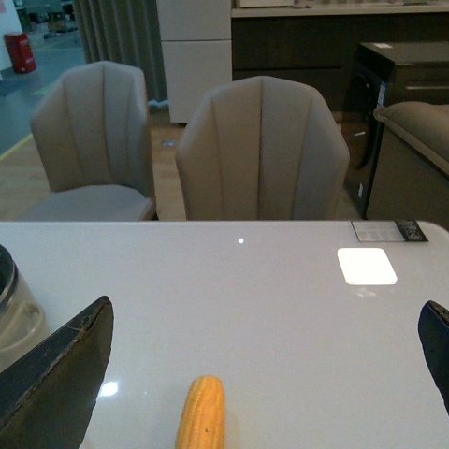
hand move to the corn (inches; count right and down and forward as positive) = (-1.6, 10.9, 6.1)
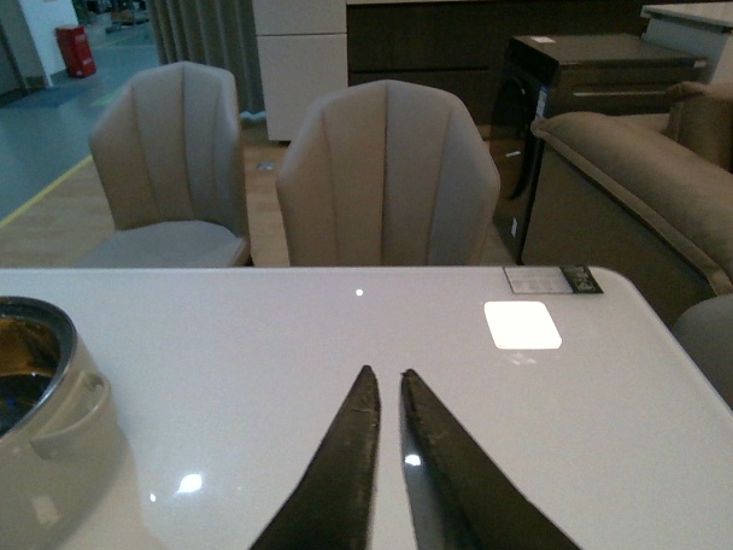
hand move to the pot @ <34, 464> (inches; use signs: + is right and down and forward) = (-9.7, 9.2, 6.5)
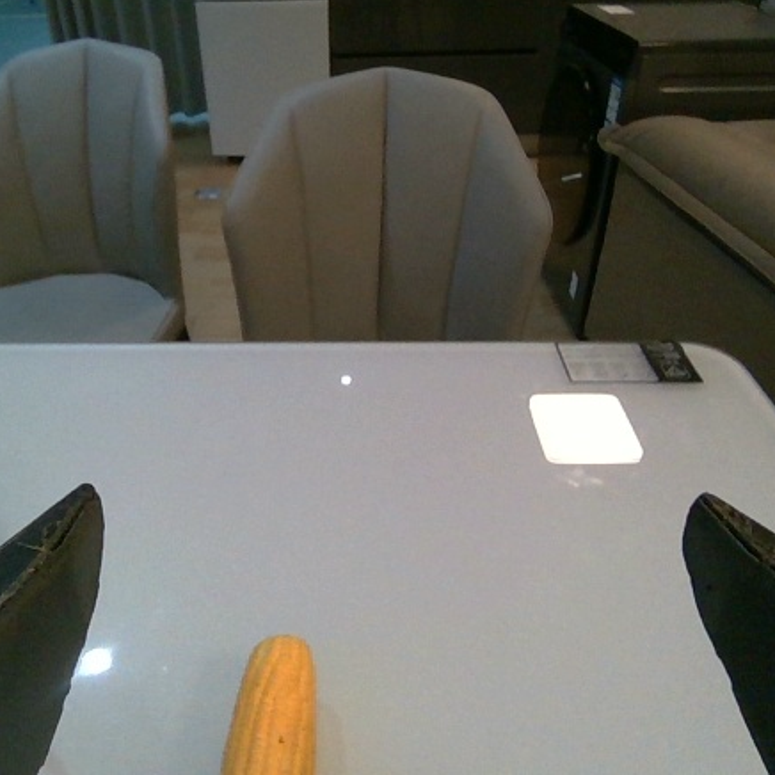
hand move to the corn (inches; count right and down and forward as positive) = (-1.6, 10.9, 6.0)
